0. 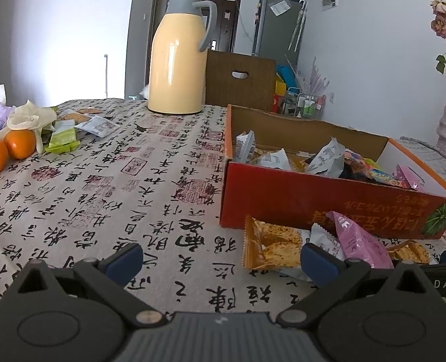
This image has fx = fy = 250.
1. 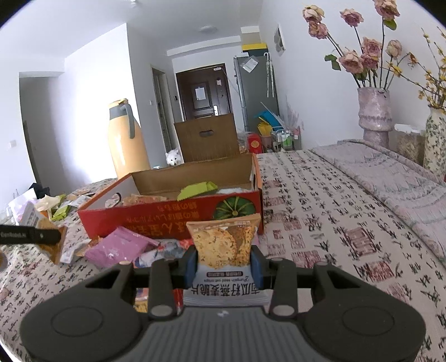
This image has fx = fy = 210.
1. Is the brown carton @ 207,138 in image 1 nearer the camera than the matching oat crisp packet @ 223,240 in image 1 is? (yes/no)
no
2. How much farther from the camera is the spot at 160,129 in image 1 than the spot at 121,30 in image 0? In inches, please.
48.6
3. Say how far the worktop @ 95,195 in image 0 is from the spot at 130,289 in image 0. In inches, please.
5.3
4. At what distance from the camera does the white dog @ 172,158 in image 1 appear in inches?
111.3
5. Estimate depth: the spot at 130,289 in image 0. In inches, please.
6.2
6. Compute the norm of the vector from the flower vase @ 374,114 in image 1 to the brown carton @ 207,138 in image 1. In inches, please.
39.0
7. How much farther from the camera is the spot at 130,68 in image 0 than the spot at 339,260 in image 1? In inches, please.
92.3
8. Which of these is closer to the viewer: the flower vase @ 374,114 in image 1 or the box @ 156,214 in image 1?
box
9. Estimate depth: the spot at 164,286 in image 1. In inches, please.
2.7
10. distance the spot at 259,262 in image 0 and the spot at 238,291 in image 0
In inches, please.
1.1
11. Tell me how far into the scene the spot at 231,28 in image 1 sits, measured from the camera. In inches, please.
117.0
